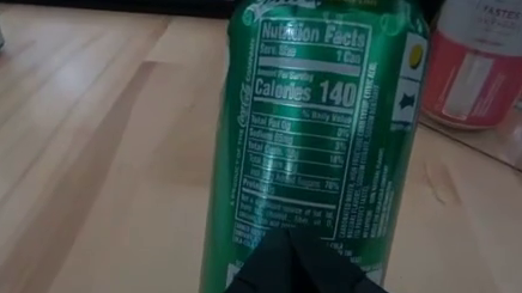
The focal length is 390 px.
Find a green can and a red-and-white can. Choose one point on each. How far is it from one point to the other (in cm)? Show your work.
Green can: pixel (322, 127), depth ≈ 10.2 cm
Red-and-white can: pixel (495, 42), depth ≈ 22.6 cm
Gap in the image plane ≈ 14.3 cm
Depth gap = 22.6 - 10.2 = 12.4 cm
Total distance = sqrt(gap in the image plane^2 + depth gap^2) = sqrt(14.3^2 + 12.4^2) = 18.9 cm
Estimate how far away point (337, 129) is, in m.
0.10
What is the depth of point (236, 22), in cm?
11.1
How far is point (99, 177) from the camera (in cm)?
22.5
